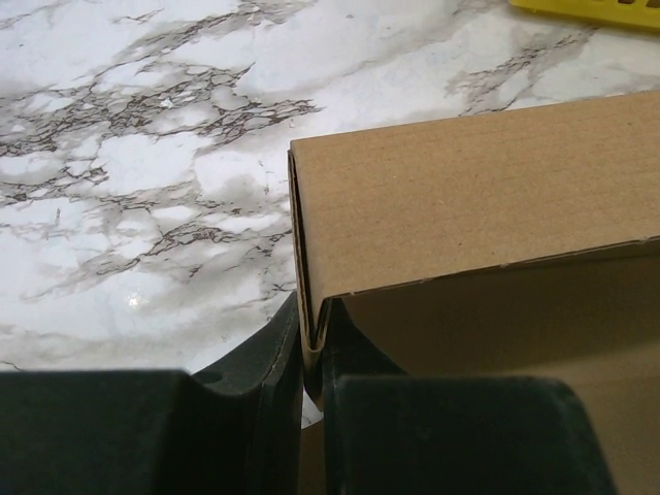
Operator: How much distance separates the camera from point column 540, row 249 in centimeters?
Robot: 9.8 cm
Operator: From the camera, how far is point column 196, row 155 in centimeters?
Robot: 22.0 cm
Operator: Does point column 526, row 184 lie farther from the camera than point column 390, row 81?
Robot: no
Operator: If I'm looking through this camera, how far away is point column 630, row 73 in centimeters?
Robot: 22.8 cm
Operator: For this image, is point column 463, row 372 less than 7.7 cm away from the camera?
Robot: no
Operator: In the actual world, point column 390, row 81 is how far from point column 540, row 249 in centimeters?
Robot: 16.9 cm
Operator: Is distance camera to point column 465, row 64 smaller than 10 cm?
Robot: no
